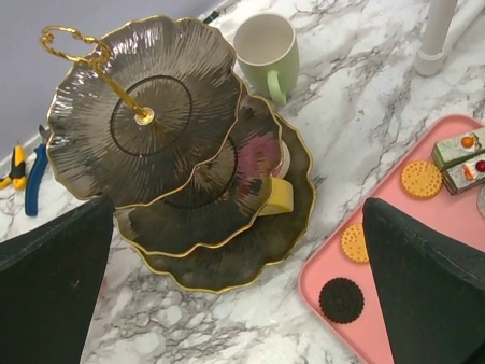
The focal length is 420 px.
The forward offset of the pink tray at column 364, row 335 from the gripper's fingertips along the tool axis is 6 cm.
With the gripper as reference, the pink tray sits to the right.
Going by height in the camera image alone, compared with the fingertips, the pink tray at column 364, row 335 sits lower.
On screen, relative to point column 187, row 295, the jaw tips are higher.
